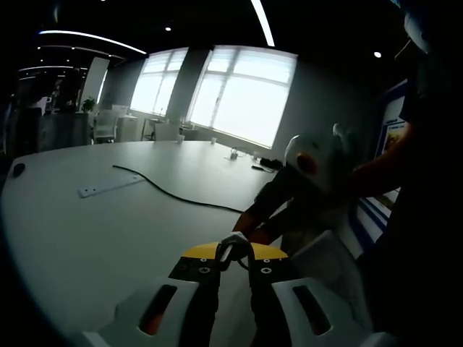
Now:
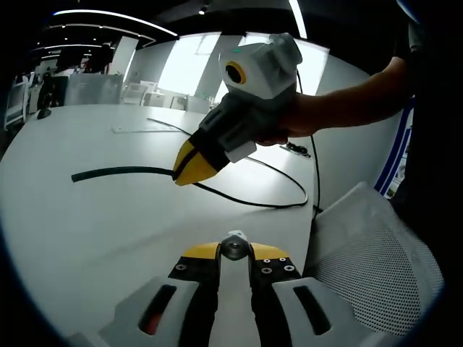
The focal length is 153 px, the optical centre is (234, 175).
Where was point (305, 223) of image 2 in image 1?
hidden
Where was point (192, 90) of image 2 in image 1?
[163, 110]
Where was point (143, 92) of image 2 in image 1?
[115, 118]
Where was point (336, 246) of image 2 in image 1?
hidden
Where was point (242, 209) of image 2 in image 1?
hidden
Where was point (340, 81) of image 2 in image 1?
[310, 86]
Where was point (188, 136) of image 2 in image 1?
[153, 185]
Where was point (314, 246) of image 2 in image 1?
hidden
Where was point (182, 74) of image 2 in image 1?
[153, 94]
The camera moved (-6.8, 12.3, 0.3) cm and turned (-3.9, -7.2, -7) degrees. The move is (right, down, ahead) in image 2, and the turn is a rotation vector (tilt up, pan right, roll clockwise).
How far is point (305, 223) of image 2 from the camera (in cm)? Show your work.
Match in image 1: hidden, so can't triangulate
Estimated depth ≈ 31.9 cm
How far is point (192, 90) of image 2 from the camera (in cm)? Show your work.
Match in image 1: (163, 110)
Lens distortion: too large to triangulate
Estimated depth ≈ 341.2 cm
